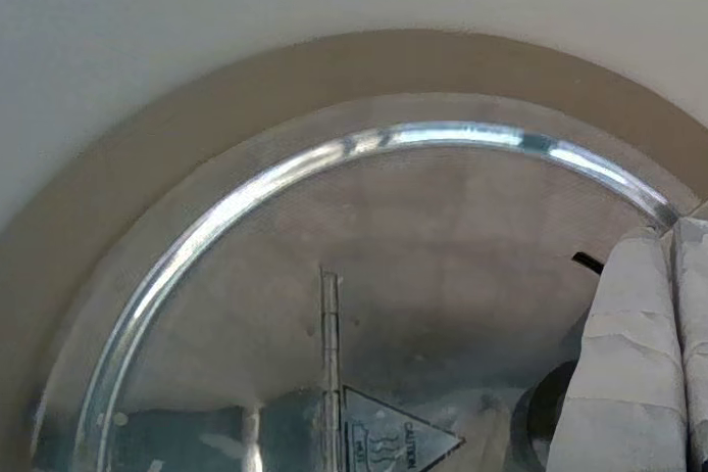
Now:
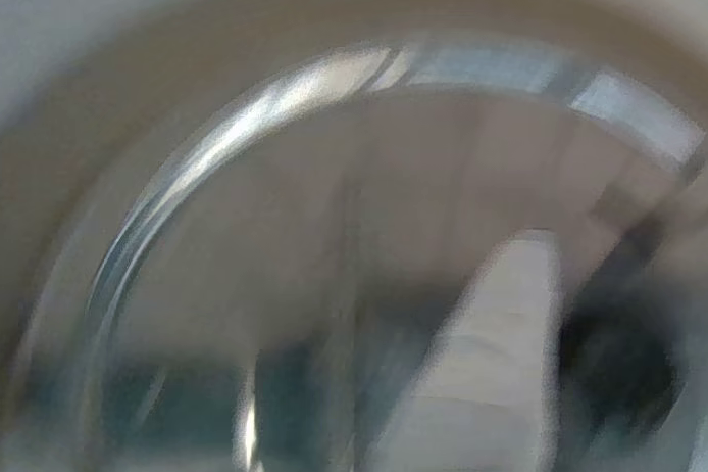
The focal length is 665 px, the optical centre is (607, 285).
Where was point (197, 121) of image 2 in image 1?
[197, 192]
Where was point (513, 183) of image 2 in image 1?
[497, 235]
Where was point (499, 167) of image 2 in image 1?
[483, 220]
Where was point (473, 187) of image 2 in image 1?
[459, 241]
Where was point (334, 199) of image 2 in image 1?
[327, 259]
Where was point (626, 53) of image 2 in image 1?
[602, 104]
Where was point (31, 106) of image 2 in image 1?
[43, 188]
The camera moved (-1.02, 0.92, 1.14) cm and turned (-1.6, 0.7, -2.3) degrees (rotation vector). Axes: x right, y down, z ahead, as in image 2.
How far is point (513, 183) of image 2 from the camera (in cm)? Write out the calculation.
Same point in image 1: (497, 235)
Lens distortion: small
Corrected for the turn = (497, 235) rotated by (1.6, -0.7, 2.3) degrees = (491, 212)
Disparity in y = 212 - 183 = 29 px
Pixels from centre = 212 - 285 = -73 px
Depth = (focal length * move down - pixels from centre * move ahead) / disparity = (665 * 0.92 - (-73) * 1.14) / 29 = (611.8 - (-83.22)) / 29 = 695.02 / 29 = 24.0 cm
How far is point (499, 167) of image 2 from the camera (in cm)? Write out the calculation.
Same point in image 1: (483, 220)
Lens distortion: small
Corrected for the turn = (483, 220) rotated by (1.6, -0.7, 2.3) degrees = (477, 196)
Disparity in y = 196 - 167 = 29 px
Pixels from centre = 196 - 285 = -89 px
Depth = (focal length * move down - pixels from centre * move ahead) / disparity = (665 * 0.92 - (-89) * 1.14) / 29 = (611.8 - (-101.46)) / 29 = 713.26 / 29 = 24.6 cm
